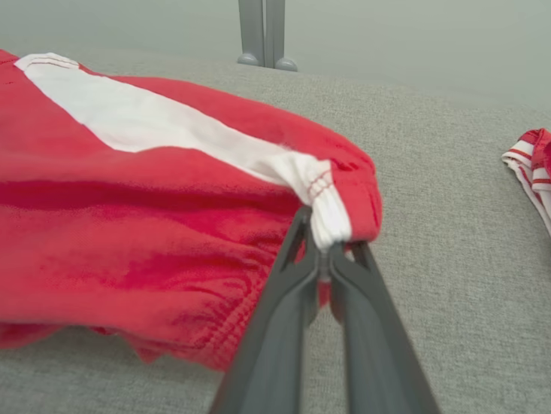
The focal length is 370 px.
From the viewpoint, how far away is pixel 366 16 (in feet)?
1.805

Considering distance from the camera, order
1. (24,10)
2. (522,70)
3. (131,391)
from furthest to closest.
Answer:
1. (24,10)
2. (522,70)
3. (131,391)

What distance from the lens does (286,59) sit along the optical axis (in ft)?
2.087

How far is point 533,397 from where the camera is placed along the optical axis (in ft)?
0.495

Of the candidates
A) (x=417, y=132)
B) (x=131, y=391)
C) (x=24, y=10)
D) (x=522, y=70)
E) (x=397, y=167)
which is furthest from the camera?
(x=24, y=10)

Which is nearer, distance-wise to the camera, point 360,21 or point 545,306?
point 545,306

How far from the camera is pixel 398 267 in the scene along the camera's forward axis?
0.191 meters

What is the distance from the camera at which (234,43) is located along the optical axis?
638 mm

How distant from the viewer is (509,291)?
18.2 centimetres

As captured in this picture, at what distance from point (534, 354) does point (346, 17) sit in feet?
1.775

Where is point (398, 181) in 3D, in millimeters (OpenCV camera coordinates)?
(80, -16, 234)

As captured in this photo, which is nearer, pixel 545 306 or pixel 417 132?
pixel 545 306

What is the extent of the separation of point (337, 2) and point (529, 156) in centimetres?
42.3

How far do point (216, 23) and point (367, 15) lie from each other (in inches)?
9.89

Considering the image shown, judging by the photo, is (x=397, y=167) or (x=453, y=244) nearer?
(x=453, y=244)

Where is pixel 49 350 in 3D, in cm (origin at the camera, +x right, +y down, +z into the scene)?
(-9.5, 6.0, 16.5)

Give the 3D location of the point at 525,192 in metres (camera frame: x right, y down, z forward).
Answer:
(0.165, -0.009, 0.229)

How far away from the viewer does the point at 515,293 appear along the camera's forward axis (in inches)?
7.16

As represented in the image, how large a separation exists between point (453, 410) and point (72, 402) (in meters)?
0.151

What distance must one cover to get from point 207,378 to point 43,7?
77.1 cm

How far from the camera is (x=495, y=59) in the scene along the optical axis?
0.545 metres

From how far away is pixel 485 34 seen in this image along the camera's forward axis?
1.712 feet

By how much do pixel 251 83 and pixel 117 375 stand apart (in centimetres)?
24.8
